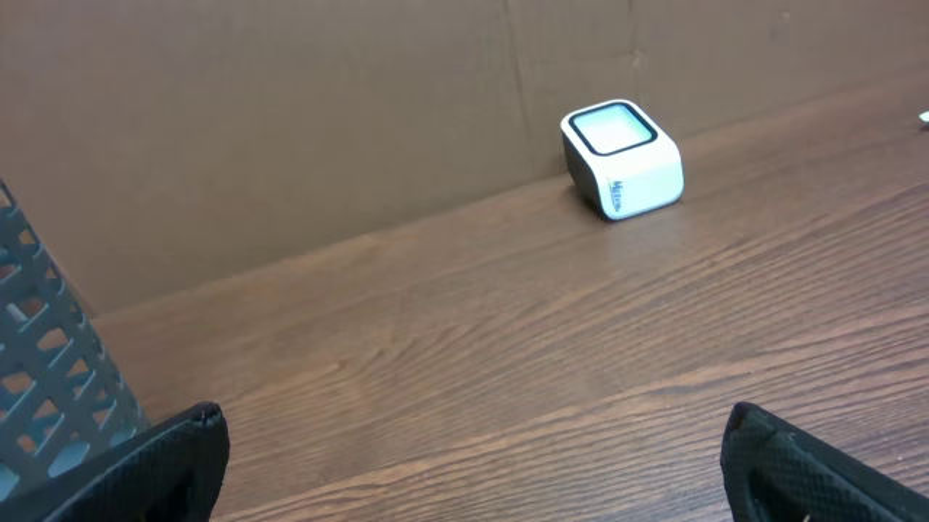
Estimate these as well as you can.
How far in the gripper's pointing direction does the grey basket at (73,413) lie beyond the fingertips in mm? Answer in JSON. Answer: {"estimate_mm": 110}
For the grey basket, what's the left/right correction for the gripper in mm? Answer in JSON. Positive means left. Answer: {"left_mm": 202}
